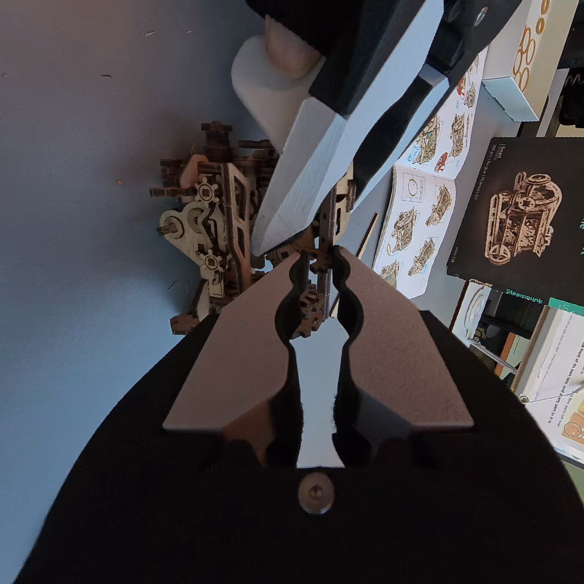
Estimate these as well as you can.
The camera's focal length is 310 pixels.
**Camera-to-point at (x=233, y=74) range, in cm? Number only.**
11.3

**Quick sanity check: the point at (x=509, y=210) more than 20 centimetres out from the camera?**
Yep

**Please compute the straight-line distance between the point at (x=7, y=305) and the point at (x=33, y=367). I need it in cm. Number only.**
3.1

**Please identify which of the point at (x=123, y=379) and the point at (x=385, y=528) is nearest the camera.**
point at (x=385, y=528)

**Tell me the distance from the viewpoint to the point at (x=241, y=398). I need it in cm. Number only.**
7.2

